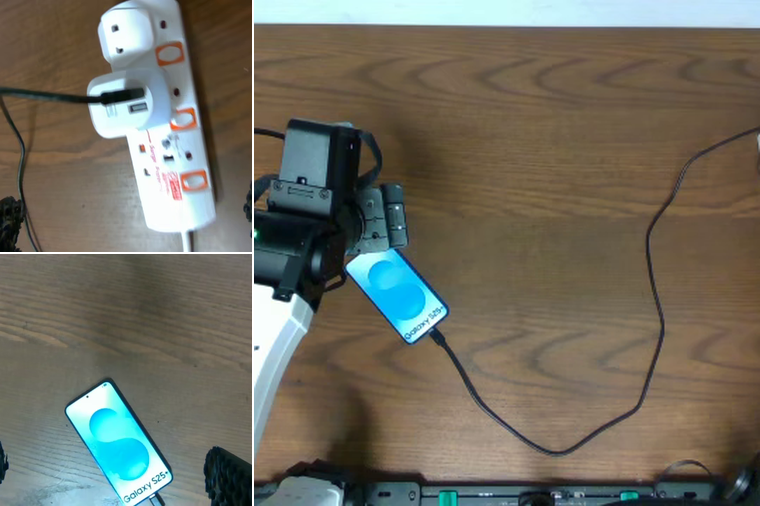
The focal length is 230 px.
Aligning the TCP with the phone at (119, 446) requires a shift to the right.
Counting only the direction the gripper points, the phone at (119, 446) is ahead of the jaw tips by 15.8 cm.
